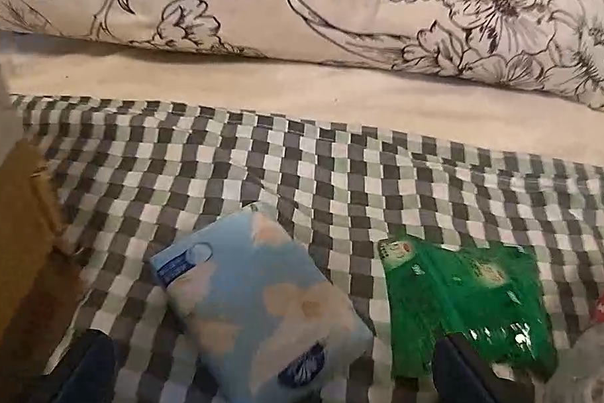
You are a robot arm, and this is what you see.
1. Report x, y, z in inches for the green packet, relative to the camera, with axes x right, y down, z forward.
(3.0, 1.2, 5.8)
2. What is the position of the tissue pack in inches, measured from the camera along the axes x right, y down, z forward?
(-0.2, 1.1, 5.3)
